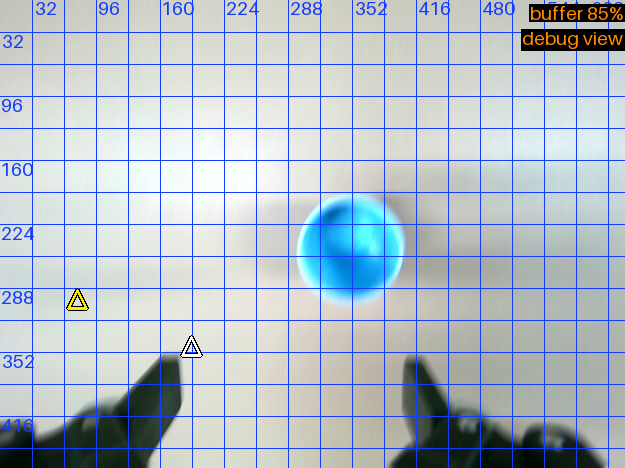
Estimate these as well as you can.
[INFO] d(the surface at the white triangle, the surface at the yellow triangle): 139 mm
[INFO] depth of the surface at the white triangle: 426 mm
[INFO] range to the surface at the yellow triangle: 424 mm
